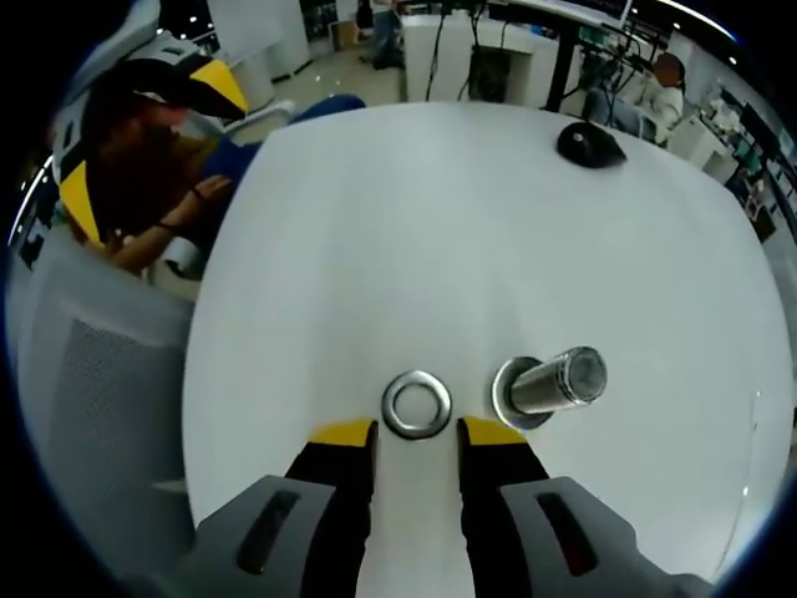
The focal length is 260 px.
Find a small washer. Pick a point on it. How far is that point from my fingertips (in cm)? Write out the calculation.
Where the fingertips would meet: at (415, 423), depth ≈ 12.5 cm
Small washer: at (411, 379), depth ≈ 13.3 cm
Forward = object depth − fingertip depth = 13.3 − 12.5 = 0.8 cm
Right of the fingertips ≈ -0.2 cm
Down from the fingertips ≈ -2.2 cm
Distance = √(forward² + right² + down²) = √(0.8² + (-0.2)² + (-2.2)²) = 2.3 cm
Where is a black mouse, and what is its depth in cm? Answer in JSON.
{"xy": [585, 143], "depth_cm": 18.3}
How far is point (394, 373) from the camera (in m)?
0.136
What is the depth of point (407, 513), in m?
0.103
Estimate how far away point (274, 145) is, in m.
0.251
